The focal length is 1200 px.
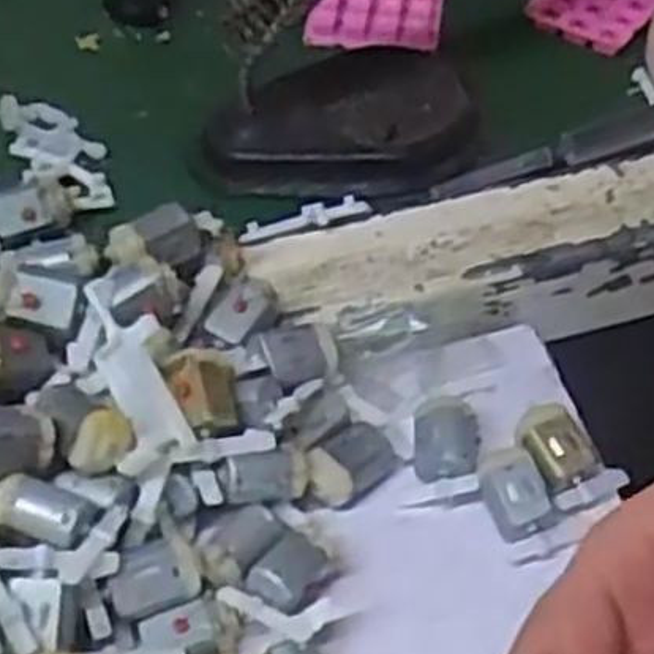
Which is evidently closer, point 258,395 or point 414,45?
point 258,395

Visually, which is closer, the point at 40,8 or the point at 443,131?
the point at 443,131

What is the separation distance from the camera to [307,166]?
0.477 meters

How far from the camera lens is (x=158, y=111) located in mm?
523

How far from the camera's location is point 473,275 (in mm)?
435

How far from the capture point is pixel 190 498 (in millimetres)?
371

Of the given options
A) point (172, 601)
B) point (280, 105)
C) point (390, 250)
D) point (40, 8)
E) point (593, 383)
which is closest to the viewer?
point (172, 601)

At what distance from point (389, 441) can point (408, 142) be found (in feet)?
0.460

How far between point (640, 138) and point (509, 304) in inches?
3.89

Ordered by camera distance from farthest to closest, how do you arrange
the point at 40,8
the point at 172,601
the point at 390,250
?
the point at 40,8, the point at 390,250, the point at 172,601

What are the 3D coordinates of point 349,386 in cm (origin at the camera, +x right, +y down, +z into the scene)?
(0.8, 2.0, 41.2)

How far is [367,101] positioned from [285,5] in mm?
69

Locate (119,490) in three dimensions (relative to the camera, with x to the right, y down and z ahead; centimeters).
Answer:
(-6.0, 4.8, 35.9)

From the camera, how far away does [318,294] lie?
431 millimetres

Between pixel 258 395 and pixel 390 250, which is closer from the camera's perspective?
pixel 258 395

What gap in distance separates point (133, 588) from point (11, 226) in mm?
169

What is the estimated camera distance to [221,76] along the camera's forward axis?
525 millimetres

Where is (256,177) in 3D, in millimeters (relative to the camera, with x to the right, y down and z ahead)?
(-27, -58, 478)

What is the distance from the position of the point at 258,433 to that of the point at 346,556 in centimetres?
4.9

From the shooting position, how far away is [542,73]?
52.0cm

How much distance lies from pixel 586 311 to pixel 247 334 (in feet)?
0.463

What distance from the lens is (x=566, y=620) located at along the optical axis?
0.251 m

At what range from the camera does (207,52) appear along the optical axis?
1.785 ft
